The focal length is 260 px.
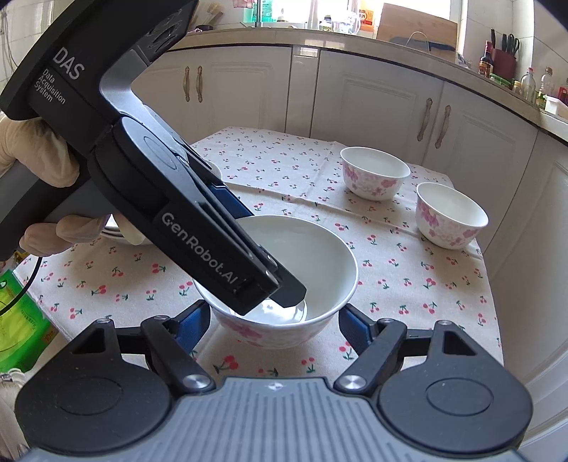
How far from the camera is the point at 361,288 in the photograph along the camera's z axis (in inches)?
9.49

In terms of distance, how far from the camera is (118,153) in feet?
0.223

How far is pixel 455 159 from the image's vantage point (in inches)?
25.84

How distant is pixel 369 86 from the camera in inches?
25.23

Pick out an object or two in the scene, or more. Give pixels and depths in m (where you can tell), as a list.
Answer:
- cherry-print cloth (408, 284): 0.247 m
- green bag (17, 320)

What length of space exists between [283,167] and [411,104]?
0.510 metres

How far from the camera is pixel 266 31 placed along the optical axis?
1.951 feet

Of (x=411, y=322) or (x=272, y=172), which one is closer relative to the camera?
(x=411, y=322)

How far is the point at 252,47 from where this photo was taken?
0.675 m

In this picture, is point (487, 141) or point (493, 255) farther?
point (493, 255)

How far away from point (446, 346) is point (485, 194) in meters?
0.898

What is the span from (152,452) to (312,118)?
2.845 feet

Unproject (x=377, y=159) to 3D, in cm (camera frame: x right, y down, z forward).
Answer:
(16.8, -14.0, 40.2)

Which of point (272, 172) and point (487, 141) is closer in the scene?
point (272, 172)

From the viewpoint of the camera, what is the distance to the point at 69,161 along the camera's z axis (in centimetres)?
8.0

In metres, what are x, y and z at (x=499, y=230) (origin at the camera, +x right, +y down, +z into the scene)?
(0.805, -0.050, 0.699)

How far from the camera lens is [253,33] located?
2.000 feet

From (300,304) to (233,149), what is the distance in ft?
1.343
